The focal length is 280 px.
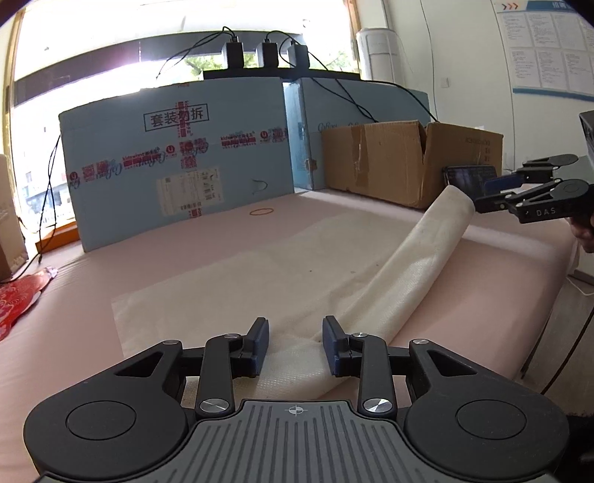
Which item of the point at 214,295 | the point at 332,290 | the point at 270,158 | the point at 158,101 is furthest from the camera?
the point at 270,158

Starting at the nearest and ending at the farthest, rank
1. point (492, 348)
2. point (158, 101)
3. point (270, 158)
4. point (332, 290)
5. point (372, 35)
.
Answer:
1. point (492, 348)
2. point (332, 290)
3. point (158, 101)
4. point (270, 158)
5. point (372, 35)

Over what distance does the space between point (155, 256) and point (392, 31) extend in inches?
96.04

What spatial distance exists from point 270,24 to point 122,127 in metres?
3.817

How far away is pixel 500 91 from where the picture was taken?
1.457m

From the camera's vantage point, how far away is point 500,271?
21.5 cm

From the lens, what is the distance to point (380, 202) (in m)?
0.509

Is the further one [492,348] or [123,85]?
[123,85]

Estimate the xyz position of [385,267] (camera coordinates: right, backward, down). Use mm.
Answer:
(66, -198, 19)

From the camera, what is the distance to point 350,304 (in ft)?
0.598

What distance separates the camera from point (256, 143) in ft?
1.884

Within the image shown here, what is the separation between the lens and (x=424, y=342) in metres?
0.092

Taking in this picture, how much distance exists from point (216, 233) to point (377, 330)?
0.329m

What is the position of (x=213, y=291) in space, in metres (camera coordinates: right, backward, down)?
(-0.073, -0.236, 0.043)

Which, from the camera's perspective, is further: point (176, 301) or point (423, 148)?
point (423, 148)

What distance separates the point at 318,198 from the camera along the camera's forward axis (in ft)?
1.907

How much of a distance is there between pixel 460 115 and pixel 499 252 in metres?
2.223

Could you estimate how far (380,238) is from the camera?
0.319 m

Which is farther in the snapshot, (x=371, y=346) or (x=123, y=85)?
(x=123, y=85)

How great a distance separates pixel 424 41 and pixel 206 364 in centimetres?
278.5

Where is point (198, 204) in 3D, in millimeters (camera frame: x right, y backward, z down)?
(-200, -541, -77)

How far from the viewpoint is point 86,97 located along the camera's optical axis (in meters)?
2.300

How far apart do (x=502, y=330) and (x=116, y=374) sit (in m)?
0.210
